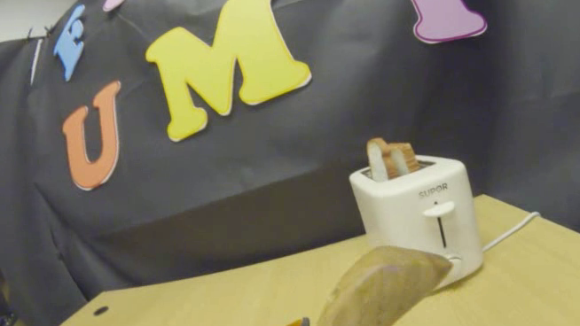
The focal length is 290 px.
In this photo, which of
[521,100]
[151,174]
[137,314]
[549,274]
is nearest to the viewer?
[549,274]

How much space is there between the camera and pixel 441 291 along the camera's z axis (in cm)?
28.9

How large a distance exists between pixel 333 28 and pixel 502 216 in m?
0.498

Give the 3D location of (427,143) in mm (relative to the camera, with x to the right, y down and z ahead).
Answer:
(253, -52, 505)

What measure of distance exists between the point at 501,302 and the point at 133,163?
2.672 feet

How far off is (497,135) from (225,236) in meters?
0.630

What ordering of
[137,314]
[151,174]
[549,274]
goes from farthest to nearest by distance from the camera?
[151,174] > [137,314] > [549,274]

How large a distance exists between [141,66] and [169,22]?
0.151 meters

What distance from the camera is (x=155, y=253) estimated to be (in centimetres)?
70.4

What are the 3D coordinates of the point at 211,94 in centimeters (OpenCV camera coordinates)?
(-17.0, -17.4, 60.6)

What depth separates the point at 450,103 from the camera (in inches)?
18.77

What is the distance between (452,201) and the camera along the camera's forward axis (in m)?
0.294

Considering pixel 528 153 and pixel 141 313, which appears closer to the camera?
pixel 528 153

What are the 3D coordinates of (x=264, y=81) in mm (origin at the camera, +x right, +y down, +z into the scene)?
(-52, -188, 563)

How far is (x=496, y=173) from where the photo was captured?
479mm

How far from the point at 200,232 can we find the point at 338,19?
0.599m

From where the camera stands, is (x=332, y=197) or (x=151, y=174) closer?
(x=332, y=197)

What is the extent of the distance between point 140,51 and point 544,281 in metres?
0.981

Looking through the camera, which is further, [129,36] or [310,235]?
[129,36]

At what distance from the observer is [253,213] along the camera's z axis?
61.0 centimetres

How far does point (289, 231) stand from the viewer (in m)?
0.602

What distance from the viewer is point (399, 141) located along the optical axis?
1.687ft

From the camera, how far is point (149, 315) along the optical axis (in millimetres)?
484
